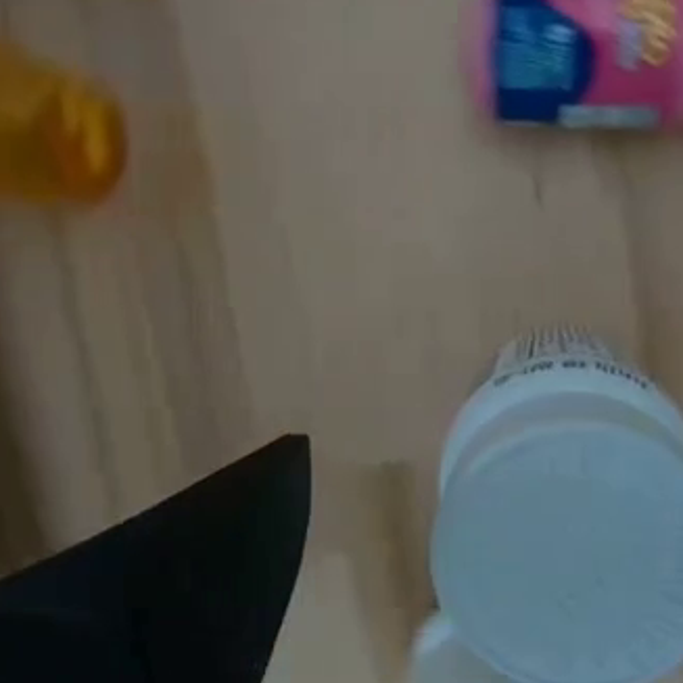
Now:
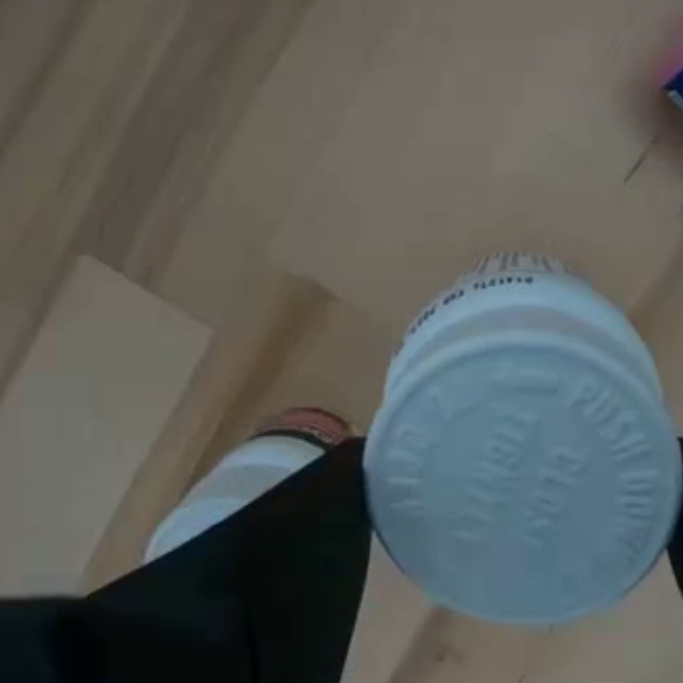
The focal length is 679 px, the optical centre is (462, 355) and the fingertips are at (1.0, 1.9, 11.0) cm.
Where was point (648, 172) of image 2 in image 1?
[551, 179]
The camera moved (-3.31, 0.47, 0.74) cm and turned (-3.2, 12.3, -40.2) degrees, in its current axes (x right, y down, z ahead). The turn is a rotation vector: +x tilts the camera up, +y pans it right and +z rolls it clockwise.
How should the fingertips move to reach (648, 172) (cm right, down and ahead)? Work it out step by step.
In image 1: (551, 179)
Lens distortion: small
Without the rotation = (551, 179) rotated by (3.2, -12.3, 40.2) degrees = (521, 195)
Disparity in x = 521 − 648 = -127 px
Pixels from centre = 521 − 462 = 59 px
Depth = (focal length × move right − pixels from centre × move ahead) ÷ disparity = (679 × (-3.31) − 59 × 0.74) ÷ (-127) = (-2247.49 − 43.66) ÷ (-127) = -2291.15 ÷ (-127) = 18.0 cm
Right of the camera = (x − centre x) × depth ÷ focal length = (648 − 462) × 18.0 ÷ 679 = 4.9 cm
Down from the camera = (y − centre y) × depth ÷ focal length = (172 − 355) × 18.0 ÷ 679 = -4.9 cm
From the fingertips = (right, down, depth) − fingertips = (4.9, -4.9, 18.0) − (1.0, 1.9, 11.0) = (3.9, -6.8, 7.0) cm
If I closed now, would that point be between the fingertips? no
